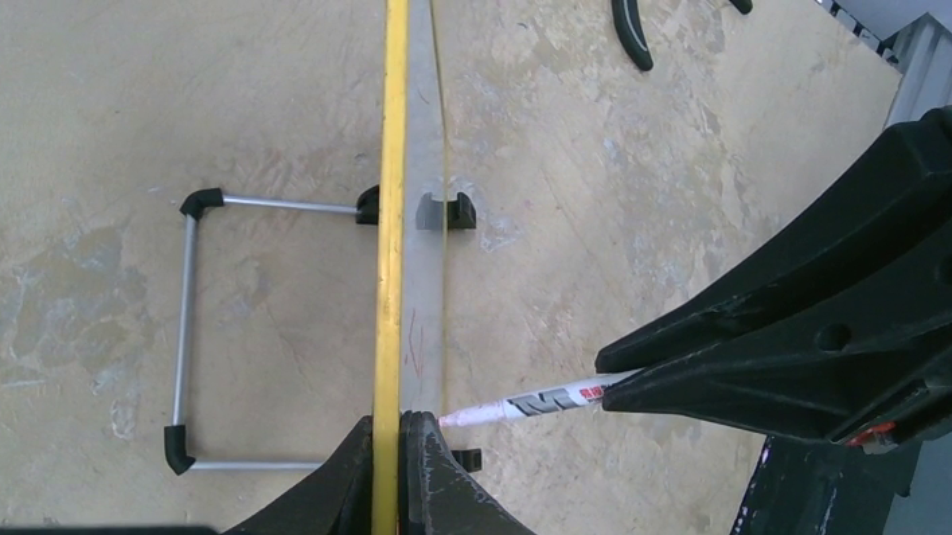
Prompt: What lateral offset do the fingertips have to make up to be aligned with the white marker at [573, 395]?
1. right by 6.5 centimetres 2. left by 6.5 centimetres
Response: 1. right by 6.5 centimetres

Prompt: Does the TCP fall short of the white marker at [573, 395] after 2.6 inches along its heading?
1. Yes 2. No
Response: 2. No

